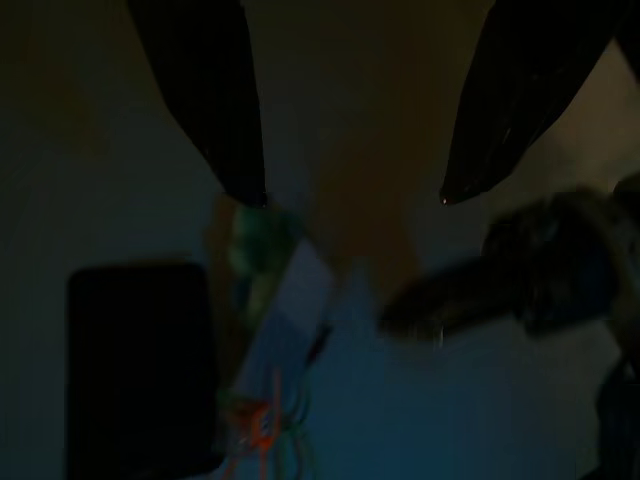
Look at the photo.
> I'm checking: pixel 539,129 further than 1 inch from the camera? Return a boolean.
True
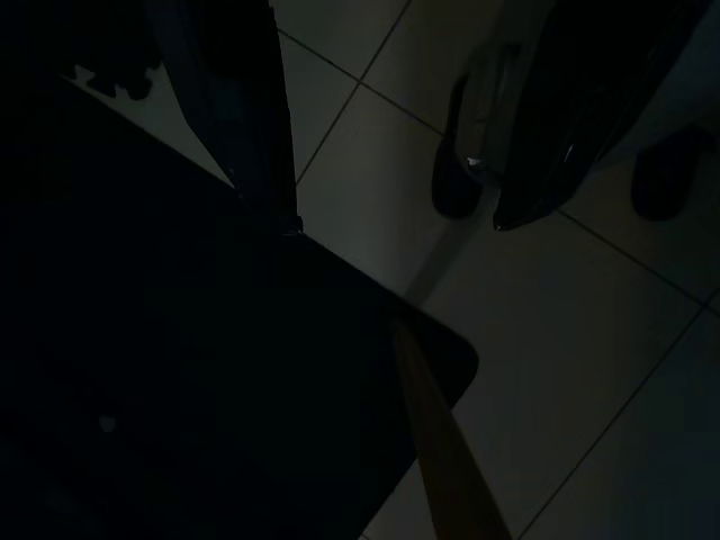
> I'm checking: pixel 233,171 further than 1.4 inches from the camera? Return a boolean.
True
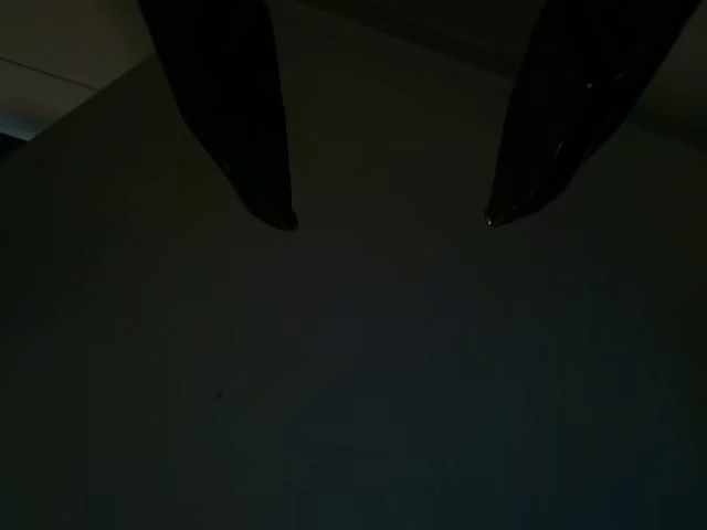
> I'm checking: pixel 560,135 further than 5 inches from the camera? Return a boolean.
False
